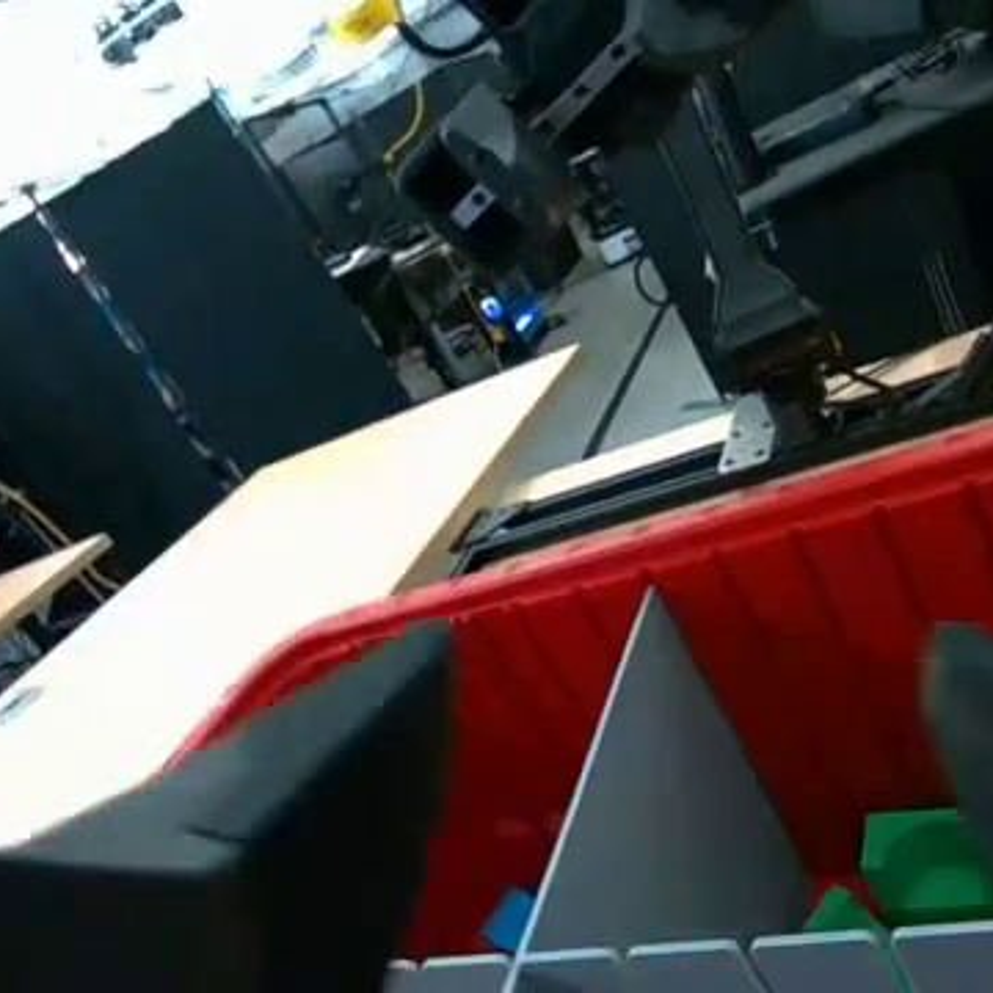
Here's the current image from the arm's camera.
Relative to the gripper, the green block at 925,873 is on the right.
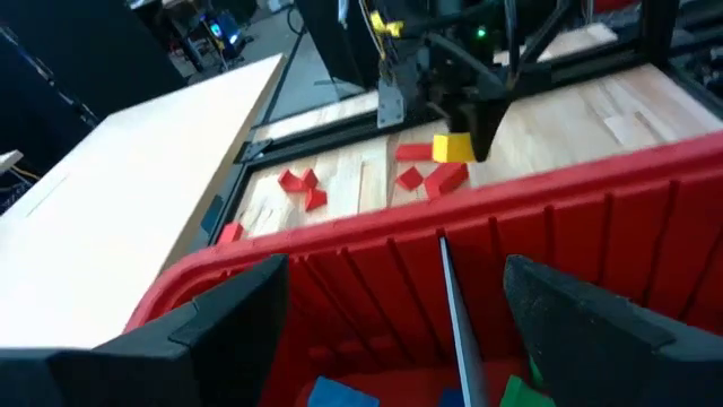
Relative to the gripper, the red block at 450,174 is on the right.
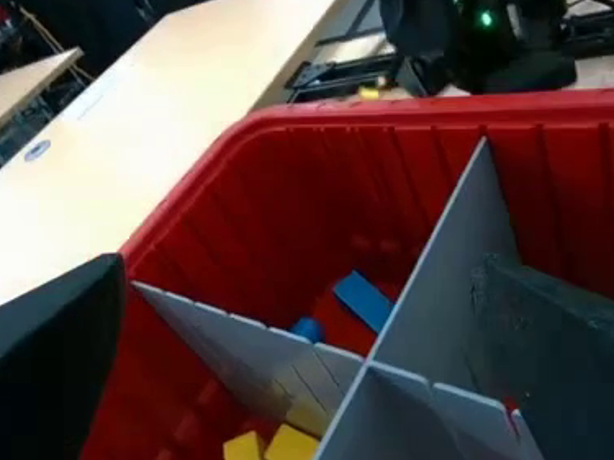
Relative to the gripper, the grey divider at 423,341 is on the right.
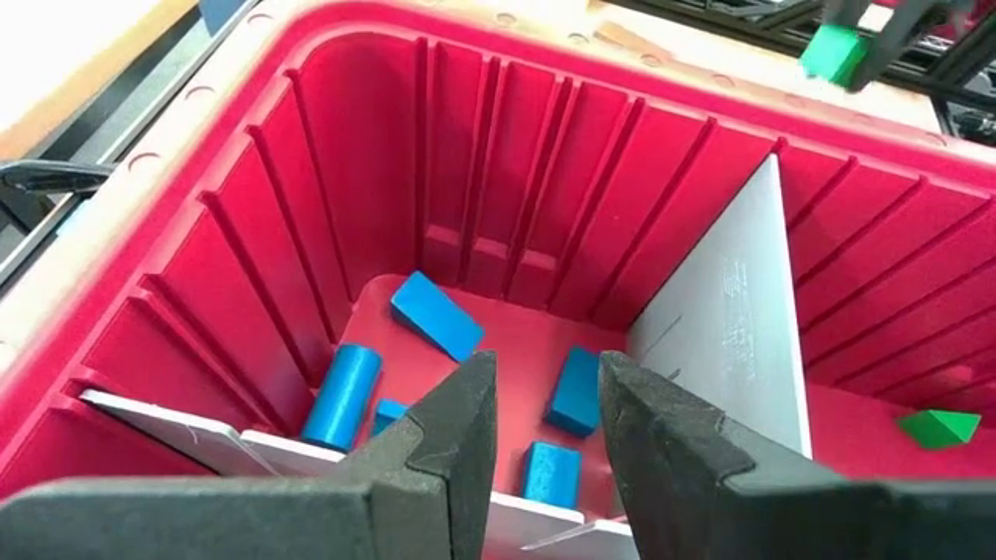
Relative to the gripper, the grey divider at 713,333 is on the right.
